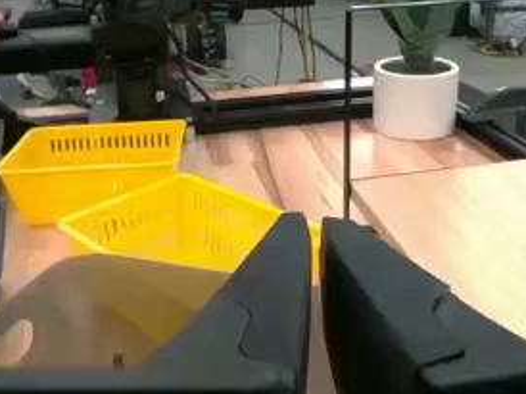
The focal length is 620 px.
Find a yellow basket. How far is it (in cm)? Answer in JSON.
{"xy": [54, 179], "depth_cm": 51.5}
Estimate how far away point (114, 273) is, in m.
0.336
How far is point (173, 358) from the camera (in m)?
0.059
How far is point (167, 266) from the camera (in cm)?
32.7
